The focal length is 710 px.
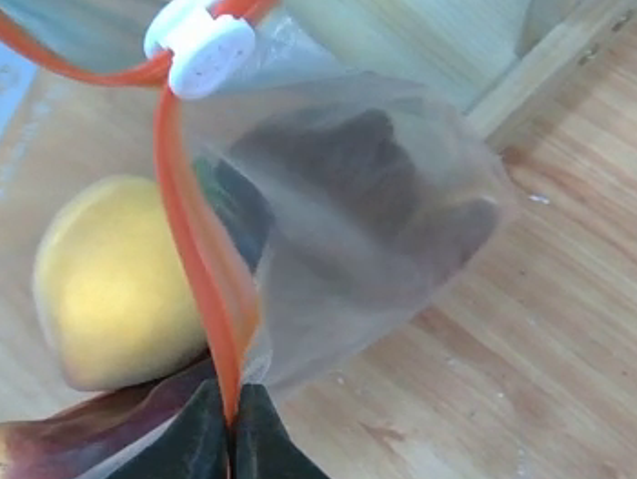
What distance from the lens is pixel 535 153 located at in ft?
1.297

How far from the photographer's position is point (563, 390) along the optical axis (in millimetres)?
365

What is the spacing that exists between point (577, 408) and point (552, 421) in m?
0.014

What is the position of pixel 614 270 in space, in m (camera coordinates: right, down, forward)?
(0.152, 0.017, 0.376)

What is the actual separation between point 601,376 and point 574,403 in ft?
0.064

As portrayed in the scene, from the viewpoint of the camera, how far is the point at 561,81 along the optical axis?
372 millimetres

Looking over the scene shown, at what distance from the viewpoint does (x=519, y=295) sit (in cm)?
37.9

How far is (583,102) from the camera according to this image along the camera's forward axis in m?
0.398

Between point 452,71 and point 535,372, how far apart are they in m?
0.169

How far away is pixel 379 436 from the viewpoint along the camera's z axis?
370mm

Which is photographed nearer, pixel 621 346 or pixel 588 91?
pixel 621 346

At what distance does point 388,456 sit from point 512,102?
18.7 centimetres

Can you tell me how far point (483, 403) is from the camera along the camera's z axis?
36.8 centimetres

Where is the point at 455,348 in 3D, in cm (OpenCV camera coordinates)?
(7.2, 5.8, 37.7)

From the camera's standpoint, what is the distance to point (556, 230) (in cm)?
38.5

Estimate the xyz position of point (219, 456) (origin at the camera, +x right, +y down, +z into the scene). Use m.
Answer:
(-0.015, 0.033, 0.105)

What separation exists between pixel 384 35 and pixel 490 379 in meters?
0.200

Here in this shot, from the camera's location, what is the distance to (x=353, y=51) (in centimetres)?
41.7

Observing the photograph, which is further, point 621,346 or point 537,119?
point 537,119

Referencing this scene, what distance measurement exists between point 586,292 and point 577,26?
5.13 inches
